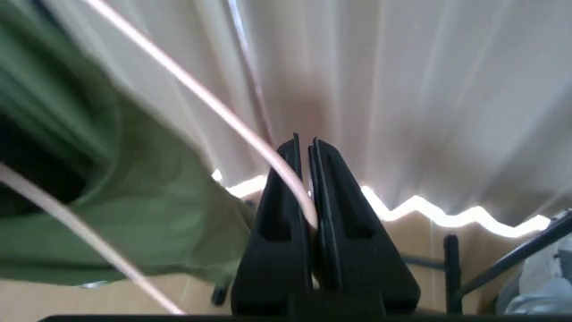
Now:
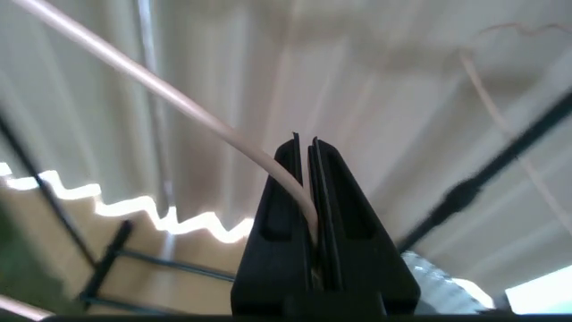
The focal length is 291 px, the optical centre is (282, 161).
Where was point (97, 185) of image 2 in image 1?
[218, 171]
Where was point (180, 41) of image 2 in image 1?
[266, 10]
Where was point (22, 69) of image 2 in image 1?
[144, 78]
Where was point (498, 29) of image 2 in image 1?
out of view
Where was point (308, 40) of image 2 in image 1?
out of view
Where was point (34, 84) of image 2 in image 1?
[155, 89]
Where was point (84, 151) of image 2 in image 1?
[203, 141]
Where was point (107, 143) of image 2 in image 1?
[219, 130]
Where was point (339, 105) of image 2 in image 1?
[462, 36]
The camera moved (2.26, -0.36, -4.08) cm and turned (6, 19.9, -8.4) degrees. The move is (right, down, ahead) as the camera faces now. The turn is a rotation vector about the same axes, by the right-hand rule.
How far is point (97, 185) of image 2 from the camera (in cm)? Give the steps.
In image 1: (218, 171)
Lens distortion: small
With the camera's turn undone = (218, 171) rotated by (-6, -19.9, 8.4) degrees = (94, 187)
Disparity in x = 94 - 97 = -3 px, too small to triangulate
Depth by eye ~ 92.3 cm
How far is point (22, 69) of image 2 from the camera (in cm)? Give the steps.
In image 1: (144, 78)
Lens distortion: small
With the camera's turn undone = (144, 78) rotated by (-6, -19.9, 8.4) degrees = (13, 61)
Disparity in x = 13 - 22 = -9 px, too small to triangulate
Depth by eye ~ 64.3 cm
